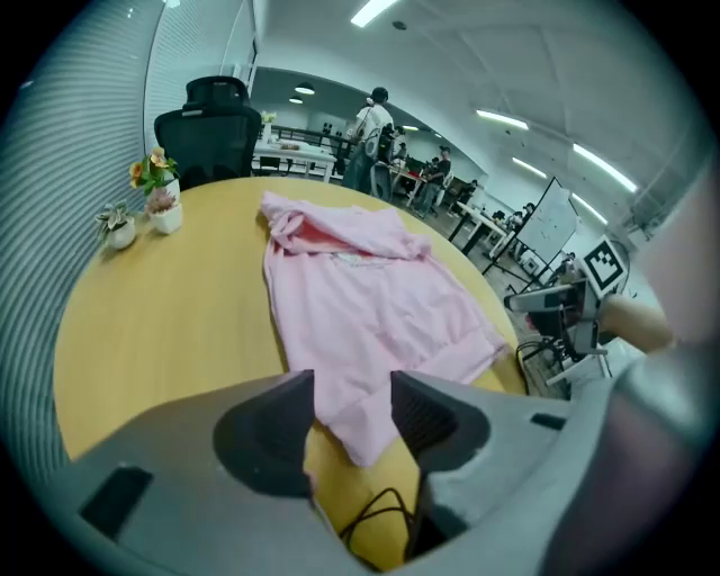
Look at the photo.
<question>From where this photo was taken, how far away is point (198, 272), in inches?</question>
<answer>Approximately 7.4 inches</answer>
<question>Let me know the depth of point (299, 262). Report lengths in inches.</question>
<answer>Approximately 9.8 inches</answer>
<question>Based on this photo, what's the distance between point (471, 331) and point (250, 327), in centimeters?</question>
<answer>Approximately 31.1 centimeters</answer>
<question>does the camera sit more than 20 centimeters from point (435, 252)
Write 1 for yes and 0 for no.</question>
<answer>1</answer>
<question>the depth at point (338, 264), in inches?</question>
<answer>Approximately 10.9 inches</answer>
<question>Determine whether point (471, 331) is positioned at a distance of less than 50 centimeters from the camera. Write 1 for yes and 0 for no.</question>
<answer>1</answer>
